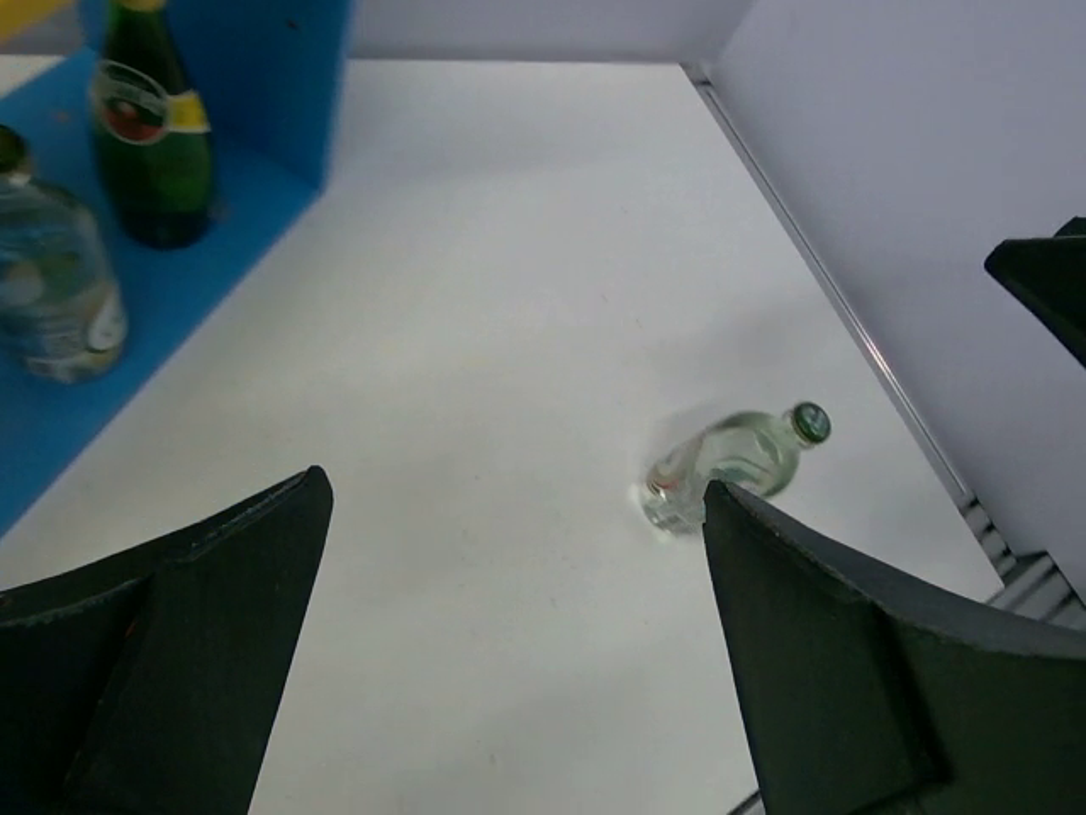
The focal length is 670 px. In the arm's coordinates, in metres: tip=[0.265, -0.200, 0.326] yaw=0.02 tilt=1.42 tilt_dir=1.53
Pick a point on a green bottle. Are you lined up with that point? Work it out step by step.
Green bottle: at (153, 131)
Going straight down, the gripper lands at: (329, 675)
Gap right in the picture ~ -0.158 m
Gap up in the picture ~ 0.259 m
Picture right, in the arm's axes = (cos(yaw), sin(yaw)) = (cos(0.02), sin(0.02)) = (1.000, 0.020)
Picture up, in the arm's axes = (-sin(yaw), cos(yaw)) = (-0.020, 1.000)
Move = gap right * picture right + gap up * picture up = -0.158 * (1.000, 0.020) + 0.259 * (-0.020, 1.000) = (-0.163, 0.256) m
Goal = tip + move = (0.265, -0.200) + (-0.163, 0.256) = (0.102, 0.056) m
Length of the move = sqrt((-0.163)**2 + 0.256**2) = 0.303 m
Lined up (within 0.02 m)? 0.303 >= 0.02, so no
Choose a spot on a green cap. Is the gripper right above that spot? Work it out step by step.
Green cap: at (811, 425)
Going straight down, the gripper lands at: (329, 675)
Gap right in the picture ~ 0.236 m
Gap up in the picture ~ 0.135 m
Picture right, in the arm's axes = (cos(yaw), sin(yaw)) = (cos(0.02), sin(0.02)) = (1.000, 0.020)
Picture up, in the arm's axes = (-sin(yaw), cos(yaw)) = (-0.020, 1.000)
Move = gap right * picture right + gap up * picture up = 0.236 * (1.000, 0.020) + 0.135 * (-0.020, 1.000) = (0.233, 0.140) m
Goal = tip + move = (0.265, -0.200) + (0.233, 0.140) = (0.498, -0.060) m
Length of the move = sqrt(0.233**2 + 0.140**2) = 0.272 m
Lined up (within 0.02 m)? 0.272 >= 0.02, so no
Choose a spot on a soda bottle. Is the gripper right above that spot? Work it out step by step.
Soda bottle: at (61, 313)
Going straight down, the gripper lands at: (329, 675)
Gap right in the picture ~ -0.170 m
Gap up in the picture ~ 0.145 m
Picture right, in the arm's axes = (cos(yaw), sin(yaw)) = (cos(0.02), sin(0.02)) = (1.000, 0.020)
Picture up, in the arm's axes = (-sin(yaw), cos(yaw)) = (-0.020, 1.000)
Move = gap right * picture right + gap up * picture up = -0.170 * (1.000, 0.020) + 0.145 * (-0.020, 1.000) = (-0.173, 0.142) m
Goal = tip + move = (0.265, -0.200) + (-0.173, 0.142) = (0.092, -0.058) m
Length of the move = sqrt((-0.173)**2 + 0.142**2) = 0.224 m
Lined up (within 0.02 m)? 0.224 >= 0.02, so no
